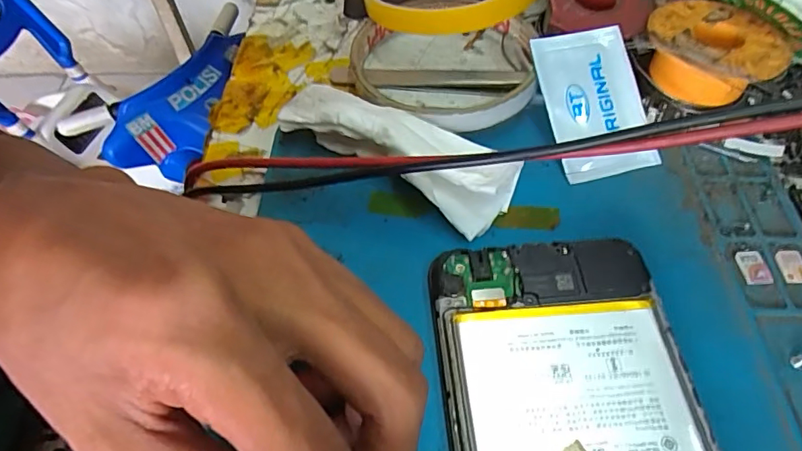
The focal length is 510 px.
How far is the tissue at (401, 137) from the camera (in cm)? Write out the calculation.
Edge pixels: (283, 107), (508, 208)
True span ≈ 9.2 cm
Span in the image = √((508 - 283)² + (208 - 107)²) = 247 px
Depth = focal length × true span / span in the image = 510 × 9.2 / 247 = 19.0 cm
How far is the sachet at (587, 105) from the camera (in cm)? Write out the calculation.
Edge pixels: (573, 32), (615, 175)
True span ≈ 5.9 cm
Span in the image = √((615 - 573)² + (175 - 32)²) = 149 px
Depth = focal length × true span / span in the image = 510 × 5.9 / 149 = 20.2 cm
